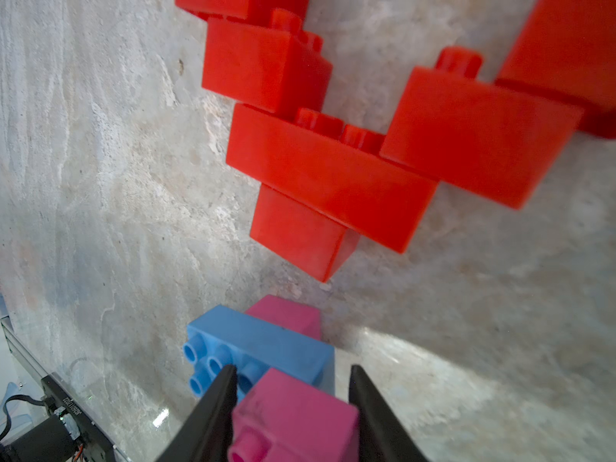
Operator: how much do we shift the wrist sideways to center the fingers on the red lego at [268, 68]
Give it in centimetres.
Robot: Left 0.9cm.
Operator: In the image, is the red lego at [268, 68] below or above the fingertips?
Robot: Above.
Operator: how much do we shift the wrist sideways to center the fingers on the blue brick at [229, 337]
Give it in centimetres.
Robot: Left 2.8cm.
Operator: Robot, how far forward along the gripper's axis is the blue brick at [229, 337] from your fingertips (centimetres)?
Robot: 1.2cm.
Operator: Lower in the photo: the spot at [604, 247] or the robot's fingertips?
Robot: The robot's fingertips.
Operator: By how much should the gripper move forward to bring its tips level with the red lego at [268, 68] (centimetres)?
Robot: 2.4cm.
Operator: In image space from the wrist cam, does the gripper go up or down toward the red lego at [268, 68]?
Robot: Up.
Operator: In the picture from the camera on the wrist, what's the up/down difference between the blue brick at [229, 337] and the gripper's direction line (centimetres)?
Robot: Up 0.7cm.
